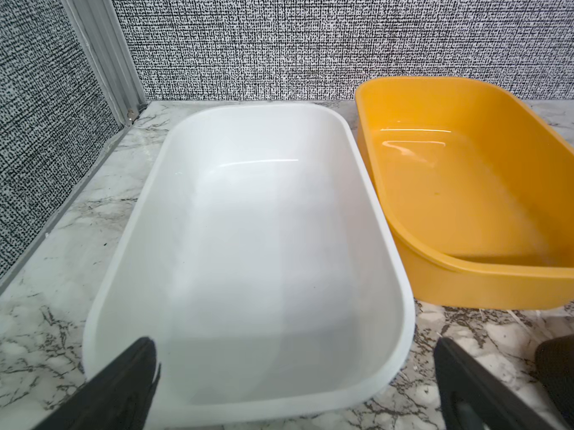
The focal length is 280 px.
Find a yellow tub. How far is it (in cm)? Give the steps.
Pixel: (513, 225)
Edges: (465, 78), (551, 307)
Size in pixels = √((551 - 465)² + (307 - 78)²) = 245 px
Actual size ≈ 22.6 cm
Depth = focal length × actual size / size in pixels = 280 × 22.6 / 245 = 25.8 cm
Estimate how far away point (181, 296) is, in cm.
21.0
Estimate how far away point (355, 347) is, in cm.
18.4
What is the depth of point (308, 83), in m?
0.45
